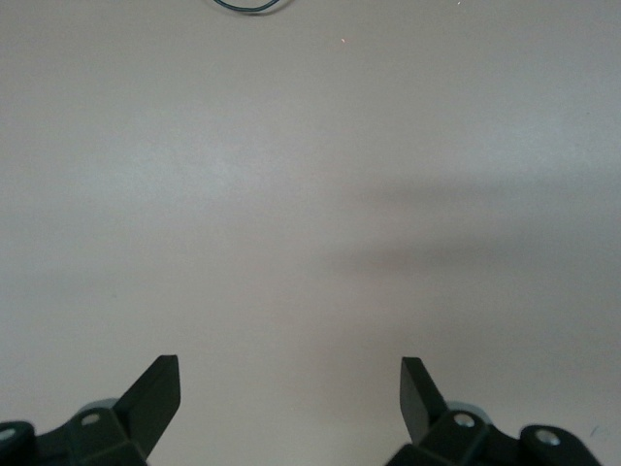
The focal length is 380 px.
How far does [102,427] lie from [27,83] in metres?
0.642

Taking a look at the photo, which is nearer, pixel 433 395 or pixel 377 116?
pixel 433 395

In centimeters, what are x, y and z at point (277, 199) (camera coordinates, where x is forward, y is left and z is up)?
(55.0, 5.1, 5.6)

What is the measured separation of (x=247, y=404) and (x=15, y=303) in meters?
0.402

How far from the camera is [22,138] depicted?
1.832ft

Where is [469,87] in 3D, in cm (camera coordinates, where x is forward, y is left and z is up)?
(51.6, -21.5, 20.7)

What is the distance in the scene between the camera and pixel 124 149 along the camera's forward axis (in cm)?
55.2

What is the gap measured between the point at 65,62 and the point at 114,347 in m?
0.432

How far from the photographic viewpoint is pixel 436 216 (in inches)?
21.33

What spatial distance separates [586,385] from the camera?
565mm

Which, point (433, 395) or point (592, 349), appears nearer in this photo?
point (433, 395)

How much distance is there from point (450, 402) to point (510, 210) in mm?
321

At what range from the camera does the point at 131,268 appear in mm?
575

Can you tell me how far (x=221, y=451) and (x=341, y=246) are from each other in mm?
390

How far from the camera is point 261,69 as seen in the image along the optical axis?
1.735 feet

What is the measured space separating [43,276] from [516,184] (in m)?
0.723

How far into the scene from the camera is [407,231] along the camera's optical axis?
1.797 feet

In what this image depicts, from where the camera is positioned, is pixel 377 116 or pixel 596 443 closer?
pixel 377 116

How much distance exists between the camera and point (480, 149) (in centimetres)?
52.5

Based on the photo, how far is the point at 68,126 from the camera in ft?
1.812

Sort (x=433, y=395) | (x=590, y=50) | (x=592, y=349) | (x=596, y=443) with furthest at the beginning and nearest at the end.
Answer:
1. (x=596, y=443)
2. (x=592, y=349)
3. (x=590, y=50)
4. (x=433, y=395)

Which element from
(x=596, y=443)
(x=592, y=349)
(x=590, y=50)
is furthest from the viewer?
(x=596, y=443)

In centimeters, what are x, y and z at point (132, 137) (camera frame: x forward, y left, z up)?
(54.9, 26.5, 14.7)
